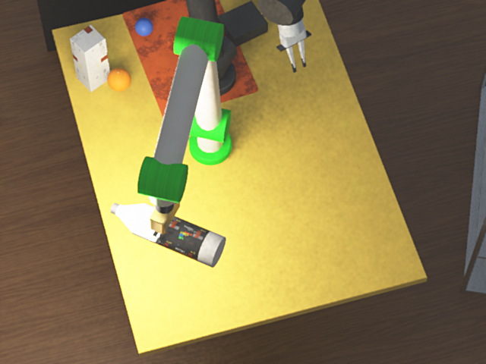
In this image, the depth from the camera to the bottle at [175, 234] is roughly 12 feet.
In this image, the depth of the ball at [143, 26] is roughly 14 feet.
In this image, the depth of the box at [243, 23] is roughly 14 feet.
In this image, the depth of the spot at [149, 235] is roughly 12 feet.
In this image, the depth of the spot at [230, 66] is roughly 14 feet.
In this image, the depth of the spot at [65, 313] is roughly 15 feet.
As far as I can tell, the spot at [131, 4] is 16 feet from the camera.
